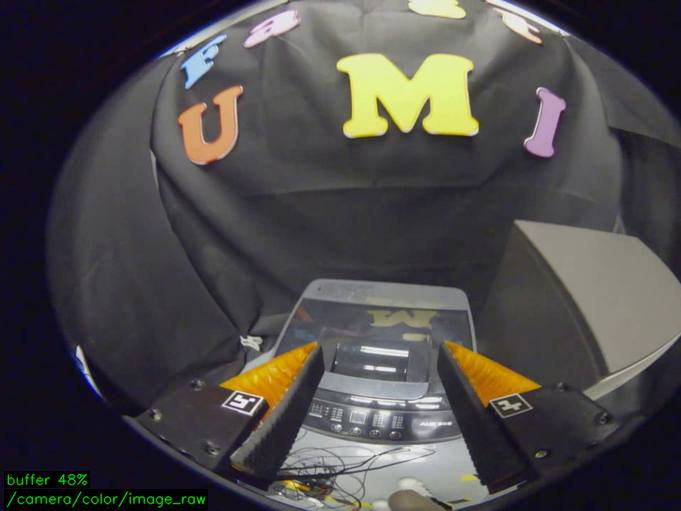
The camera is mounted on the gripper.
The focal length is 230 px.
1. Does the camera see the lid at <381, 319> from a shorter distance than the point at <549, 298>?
No
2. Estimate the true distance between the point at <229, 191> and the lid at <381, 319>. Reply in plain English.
The vector from the point at <229, 191> to the lid at <381, 319> has a length of 0.687 m.
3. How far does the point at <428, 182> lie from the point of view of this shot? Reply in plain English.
The camera sees the point at <428, 182> at a depth of 0.568 m.
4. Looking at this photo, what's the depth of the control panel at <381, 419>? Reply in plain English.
From where the picture was taken, the control panel at <381, 419> is about 0.257 m away.
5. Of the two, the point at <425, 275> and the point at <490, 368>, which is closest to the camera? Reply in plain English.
The nearer to the camera, of the point at <425, 275> and the point at <490, 368>, is the point at <490, 368>.
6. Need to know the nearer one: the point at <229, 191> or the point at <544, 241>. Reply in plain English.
Of the point at <229, 191> and the point at <544, 241>, the camera is closer to the point at <544, 241>.
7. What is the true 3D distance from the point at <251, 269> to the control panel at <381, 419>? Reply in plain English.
Between the point at <251, 269> and the control panel at <381, 419>, the distance is 0.826 m.
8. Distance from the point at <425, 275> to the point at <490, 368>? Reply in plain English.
The segment joining the point at <490, 368> and the point at <425, 275> has a length of 0.720 m.
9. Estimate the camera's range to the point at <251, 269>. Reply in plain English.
The point at <251, 269> sits 0.928 m from the camera.
